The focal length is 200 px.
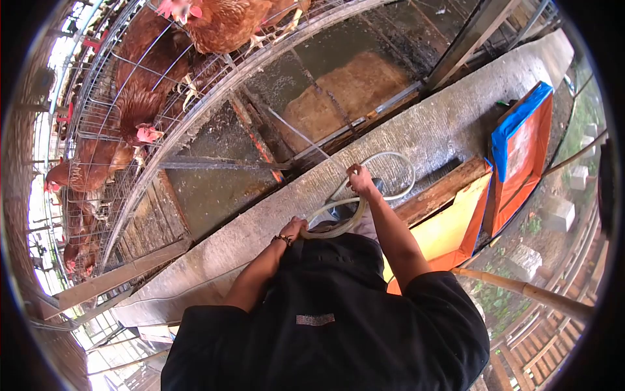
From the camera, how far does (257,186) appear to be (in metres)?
1.59

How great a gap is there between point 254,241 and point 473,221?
1773 millimetres

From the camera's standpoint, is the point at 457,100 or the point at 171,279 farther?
the point at 171,279

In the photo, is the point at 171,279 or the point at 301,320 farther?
the point at 171,279

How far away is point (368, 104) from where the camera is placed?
1.61 metres

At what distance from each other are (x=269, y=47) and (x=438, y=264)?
2.15 meters

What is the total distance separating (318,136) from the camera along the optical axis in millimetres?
1713

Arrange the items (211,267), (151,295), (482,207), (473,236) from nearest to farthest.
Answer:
(482,207)
(473,236)
(211,267)
(151,295)

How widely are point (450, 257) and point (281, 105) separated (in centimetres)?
227.0

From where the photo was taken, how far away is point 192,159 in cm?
58.7

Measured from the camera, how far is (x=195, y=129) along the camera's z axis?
683 millimetres

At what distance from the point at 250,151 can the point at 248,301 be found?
1408 mm

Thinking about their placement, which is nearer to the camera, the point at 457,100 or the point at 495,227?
the point at 457,100

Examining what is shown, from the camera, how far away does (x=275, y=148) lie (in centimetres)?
181.6

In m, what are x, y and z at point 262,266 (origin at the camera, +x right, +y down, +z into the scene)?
(-0.103, 0.180, 0.438)

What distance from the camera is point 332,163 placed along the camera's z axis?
4.280 feet

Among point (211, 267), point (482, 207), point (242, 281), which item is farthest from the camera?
point (211, 267)

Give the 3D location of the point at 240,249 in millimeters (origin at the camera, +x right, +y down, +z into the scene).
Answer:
(-541, 496, 1532)

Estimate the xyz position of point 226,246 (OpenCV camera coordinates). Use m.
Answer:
(-0.679, 0.479, 1.554)

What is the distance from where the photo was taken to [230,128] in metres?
1.59

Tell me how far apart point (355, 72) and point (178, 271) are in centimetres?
271.8

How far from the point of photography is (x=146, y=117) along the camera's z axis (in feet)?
0.96

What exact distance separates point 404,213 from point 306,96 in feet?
4.45
